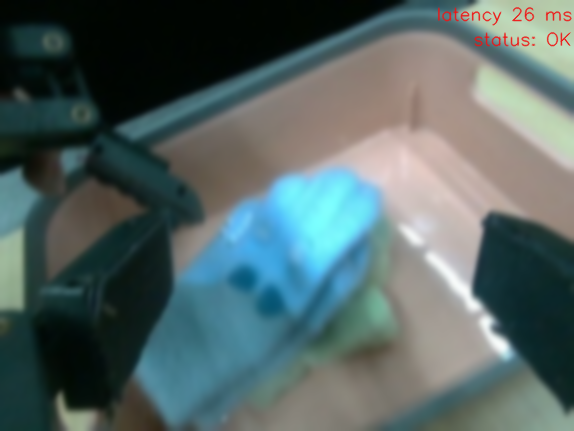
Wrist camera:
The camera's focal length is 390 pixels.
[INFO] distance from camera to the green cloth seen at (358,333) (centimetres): 19.0
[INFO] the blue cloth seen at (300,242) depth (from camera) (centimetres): 17.5
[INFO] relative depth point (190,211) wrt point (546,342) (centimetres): 5.5
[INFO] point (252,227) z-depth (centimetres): 19.9
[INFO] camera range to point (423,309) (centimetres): 22.1
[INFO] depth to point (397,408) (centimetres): 19.6
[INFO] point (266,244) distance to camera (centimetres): 18.7
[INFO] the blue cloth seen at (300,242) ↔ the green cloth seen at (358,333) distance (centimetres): 5.5
